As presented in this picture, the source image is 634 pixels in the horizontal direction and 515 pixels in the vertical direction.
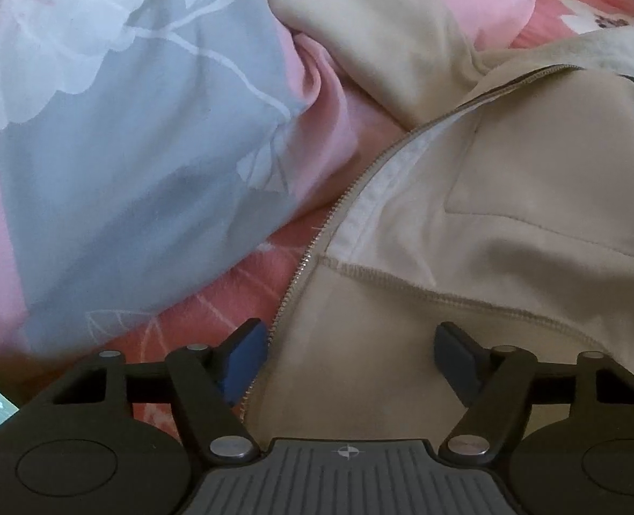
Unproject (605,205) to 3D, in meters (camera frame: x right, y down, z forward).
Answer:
(0.127, -0.022, 0.145)

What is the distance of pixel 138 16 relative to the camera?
13.1 centimetres

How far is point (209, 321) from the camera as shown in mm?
176

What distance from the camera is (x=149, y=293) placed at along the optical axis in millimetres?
162

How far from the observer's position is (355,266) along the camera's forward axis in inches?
7.29

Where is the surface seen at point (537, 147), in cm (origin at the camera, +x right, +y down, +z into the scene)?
(11.1, -5.5, 17.8)

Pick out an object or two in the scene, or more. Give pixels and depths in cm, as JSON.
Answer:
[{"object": "bed", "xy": [327, 135], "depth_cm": 18.6}, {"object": "beige zip hoodie", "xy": [537, 226], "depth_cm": 15.7}, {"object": "zipper", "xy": [347, 196], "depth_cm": 19.2}]

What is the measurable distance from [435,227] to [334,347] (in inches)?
2.99

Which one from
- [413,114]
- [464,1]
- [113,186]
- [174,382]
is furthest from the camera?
[464,1]

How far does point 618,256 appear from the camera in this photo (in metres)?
0.13

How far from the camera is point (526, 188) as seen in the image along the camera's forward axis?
0.557 ft

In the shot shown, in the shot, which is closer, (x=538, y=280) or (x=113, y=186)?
(x=113, y=186)

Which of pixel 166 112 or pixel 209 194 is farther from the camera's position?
pixel 209 194

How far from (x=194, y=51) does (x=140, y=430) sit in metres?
0.14

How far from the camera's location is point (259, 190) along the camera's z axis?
0.18 metres

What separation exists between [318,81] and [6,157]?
14.4 cm

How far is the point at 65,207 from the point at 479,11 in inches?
14.10

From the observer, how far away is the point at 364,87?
207 millimetres
